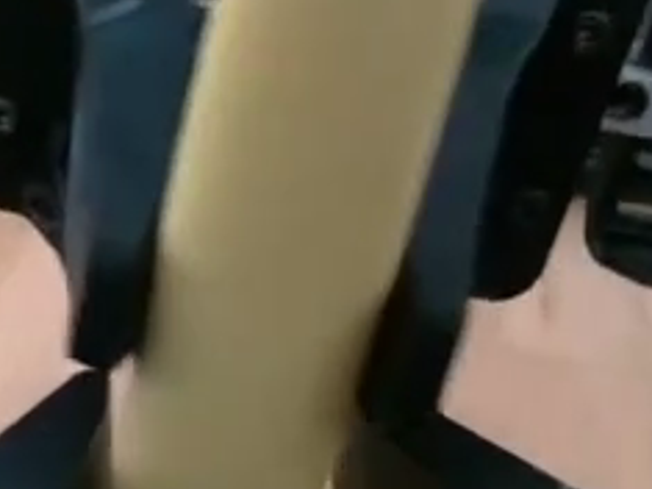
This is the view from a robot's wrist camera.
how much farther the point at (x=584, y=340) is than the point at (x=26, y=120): 28.7 centimetres
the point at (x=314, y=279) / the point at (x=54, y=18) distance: 7.0 centimetres
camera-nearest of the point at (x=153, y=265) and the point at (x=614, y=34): the point at (x=153, y=265)
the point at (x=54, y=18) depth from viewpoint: 12.2 centimetres
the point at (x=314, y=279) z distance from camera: 7.3 centimetres
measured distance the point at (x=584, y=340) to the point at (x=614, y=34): 29.8 centimetres
